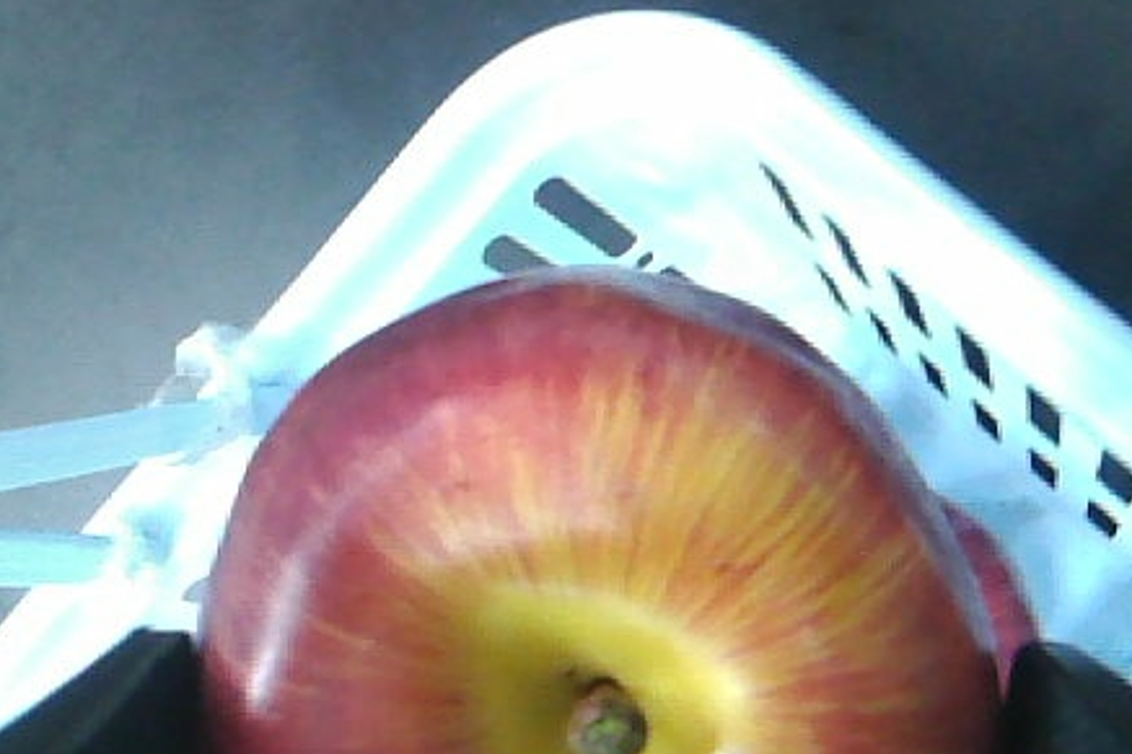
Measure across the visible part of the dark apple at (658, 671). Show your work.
Actual size: about 7.0 cm
Edge pixels: (205, 671), (996, 671)
Size in the image = 996 - 205 = 791 px
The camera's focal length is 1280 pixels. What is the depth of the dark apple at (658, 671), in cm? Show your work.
Distance from the camera = focal length * actual size / size in the image = 1280 * 7.0 / 791 = 11.3 cm
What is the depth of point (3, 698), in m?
0.246
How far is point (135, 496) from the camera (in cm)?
23.6
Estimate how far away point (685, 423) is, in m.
0.107
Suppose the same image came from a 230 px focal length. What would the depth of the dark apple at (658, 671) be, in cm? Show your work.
Distance from the camera = focal length * actual size / size in the image = 230 * 7.0 / 791 = 2.0 cm
